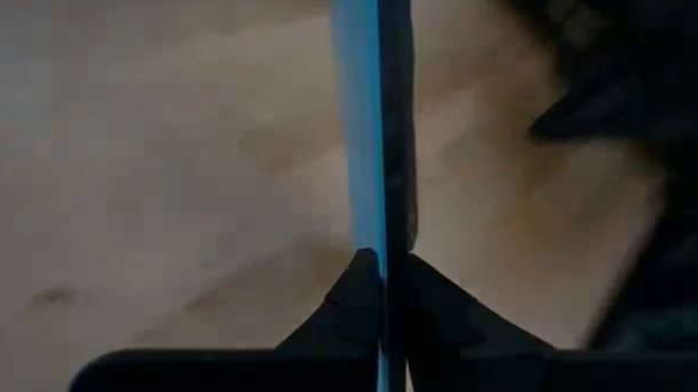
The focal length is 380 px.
In terms of distance from the camera, does the surface at (174, 306) exceed the surface at (594, 294)? Yes or no? no
Which is nearer to the camera, would you say: the surface at (149, 256) or the surface at (282, 58)? surface at (149, 256)
Give the depth of the surface at (163, 217) relative to the camera. Answer in centimetres. Just the number. 22.3
Find the depth of the surface at (177, 200). Answer in centimetres. Just the number. 23.2
Please report the distance between the lens and the surface at (11, 367). Answer in centimetres. Just the number. 16.7
